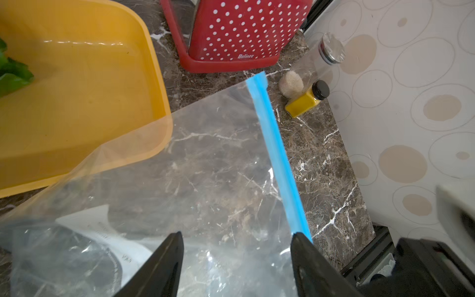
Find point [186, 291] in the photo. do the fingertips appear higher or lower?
Higher.
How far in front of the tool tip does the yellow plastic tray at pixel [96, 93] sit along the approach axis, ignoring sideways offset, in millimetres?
232 mm.
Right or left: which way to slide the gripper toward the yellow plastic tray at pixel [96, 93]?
Left.
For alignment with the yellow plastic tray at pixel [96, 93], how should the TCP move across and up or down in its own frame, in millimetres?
238 mm to the left and 38 mm up.
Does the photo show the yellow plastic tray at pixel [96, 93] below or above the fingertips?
Above.
